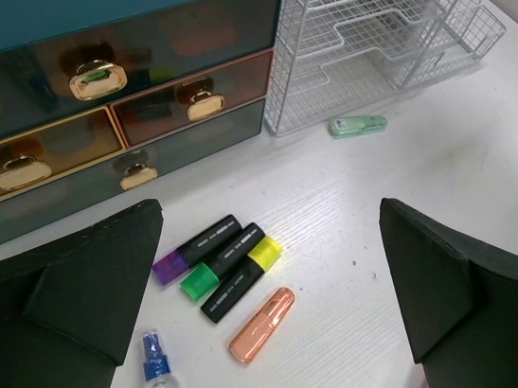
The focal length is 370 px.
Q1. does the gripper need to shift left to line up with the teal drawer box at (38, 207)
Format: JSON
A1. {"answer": true}

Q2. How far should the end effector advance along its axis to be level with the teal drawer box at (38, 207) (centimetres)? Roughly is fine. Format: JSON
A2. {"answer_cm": 12}

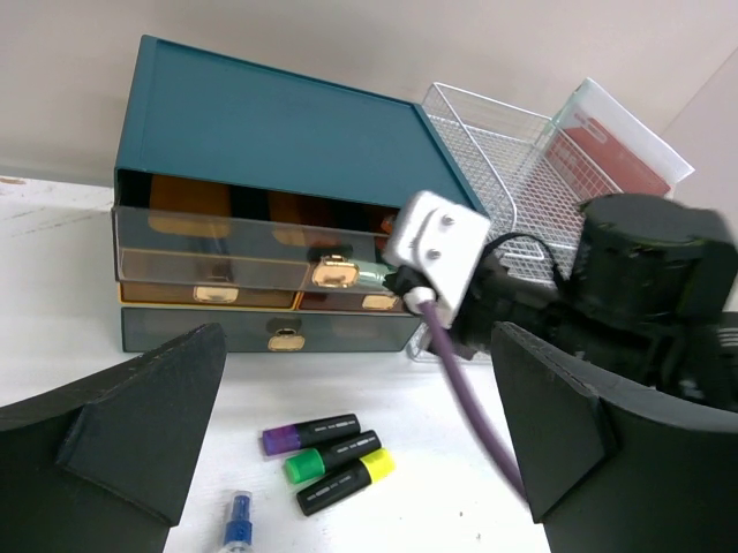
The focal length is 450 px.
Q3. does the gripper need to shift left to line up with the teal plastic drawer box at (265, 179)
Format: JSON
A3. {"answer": true}

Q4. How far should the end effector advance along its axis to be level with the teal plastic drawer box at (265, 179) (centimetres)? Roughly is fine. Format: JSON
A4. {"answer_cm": 21}

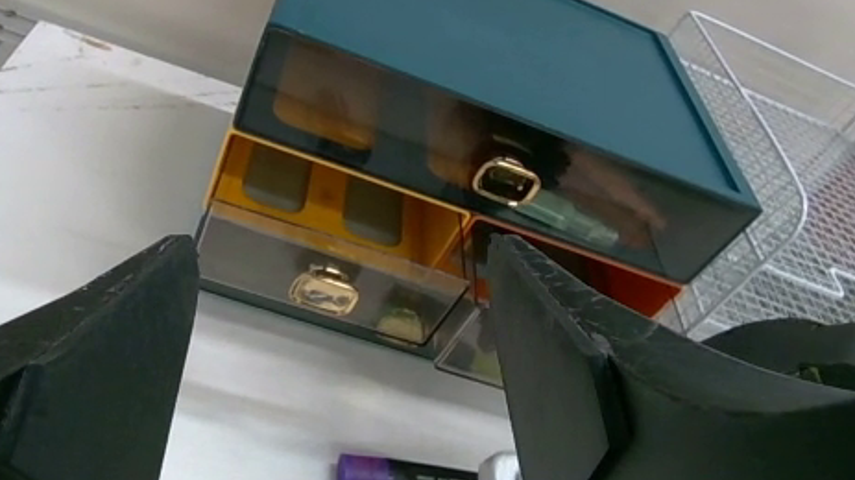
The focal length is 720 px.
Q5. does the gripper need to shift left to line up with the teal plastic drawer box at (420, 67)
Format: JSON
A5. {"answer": false}

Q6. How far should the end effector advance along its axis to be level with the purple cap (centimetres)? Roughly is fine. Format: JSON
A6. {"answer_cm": 6}

